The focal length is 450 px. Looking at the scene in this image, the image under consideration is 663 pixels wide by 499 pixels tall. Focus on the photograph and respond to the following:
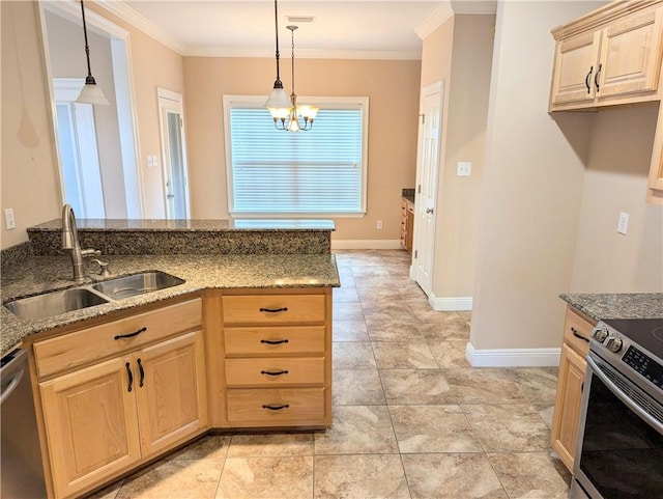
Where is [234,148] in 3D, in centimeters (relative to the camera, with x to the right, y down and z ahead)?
(-134, -139, 618)

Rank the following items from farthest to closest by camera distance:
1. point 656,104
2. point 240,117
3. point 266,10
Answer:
point 240,117 → point 266,10 → point 656,104

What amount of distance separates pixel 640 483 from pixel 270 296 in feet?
5.30

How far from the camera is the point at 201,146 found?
20.0 ft

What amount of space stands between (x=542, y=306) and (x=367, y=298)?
6.02 feet

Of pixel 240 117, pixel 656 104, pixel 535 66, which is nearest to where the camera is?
pixel 656 104

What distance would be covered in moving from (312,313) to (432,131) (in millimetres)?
2798

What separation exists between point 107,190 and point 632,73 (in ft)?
14.3

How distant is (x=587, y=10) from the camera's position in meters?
2.71

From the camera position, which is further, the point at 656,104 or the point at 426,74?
the point at 426,74

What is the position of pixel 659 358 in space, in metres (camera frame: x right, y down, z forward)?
(1.04, 0.35, 1.42)

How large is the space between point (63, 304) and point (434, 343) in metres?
2.59

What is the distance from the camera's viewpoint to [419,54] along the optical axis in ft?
19.4

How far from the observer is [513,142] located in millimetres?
2822

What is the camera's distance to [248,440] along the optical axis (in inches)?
95.0

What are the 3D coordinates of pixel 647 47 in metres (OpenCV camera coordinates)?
(1.34, -0.85, 1.89)

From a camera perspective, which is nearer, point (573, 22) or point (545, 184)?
point (573, 22)

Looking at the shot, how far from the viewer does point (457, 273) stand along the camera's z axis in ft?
13.9

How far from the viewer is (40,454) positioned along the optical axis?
176 cm

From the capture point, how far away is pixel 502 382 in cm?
300

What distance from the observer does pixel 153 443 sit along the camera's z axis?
2137mm

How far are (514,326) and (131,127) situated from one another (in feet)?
12.0

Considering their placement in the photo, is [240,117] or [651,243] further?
[240,117]
